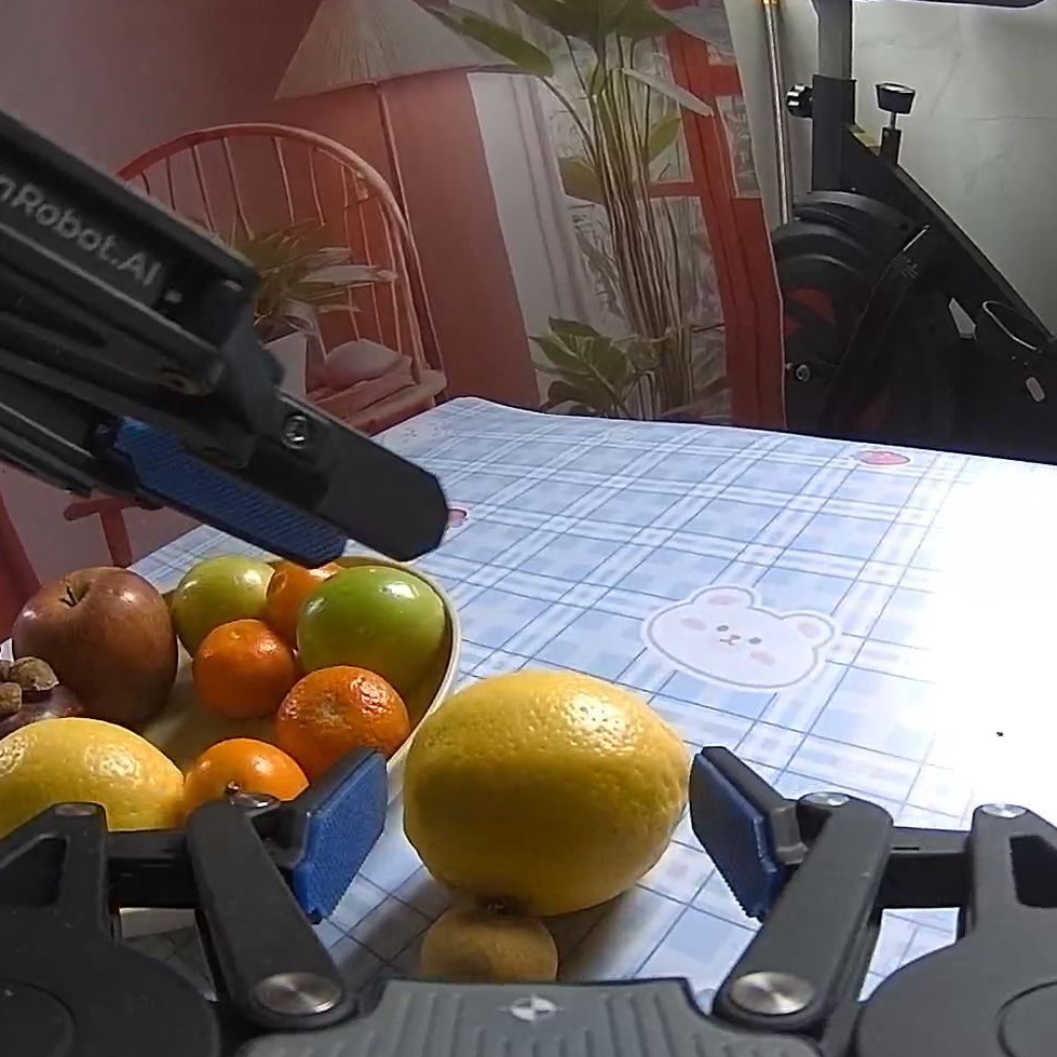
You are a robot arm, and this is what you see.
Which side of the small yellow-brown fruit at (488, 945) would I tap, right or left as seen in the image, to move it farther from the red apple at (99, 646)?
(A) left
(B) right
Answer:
(A) left
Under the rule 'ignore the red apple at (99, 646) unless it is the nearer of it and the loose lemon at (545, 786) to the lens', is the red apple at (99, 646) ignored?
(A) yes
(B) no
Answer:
(A) yes
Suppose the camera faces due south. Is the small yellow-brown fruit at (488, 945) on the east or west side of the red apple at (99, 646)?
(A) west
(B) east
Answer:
(A) west
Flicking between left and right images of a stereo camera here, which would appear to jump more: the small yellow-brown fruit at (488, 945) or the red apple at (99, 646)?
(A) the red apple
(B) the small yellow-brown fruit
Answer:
(B) the small yellow-brown fruit
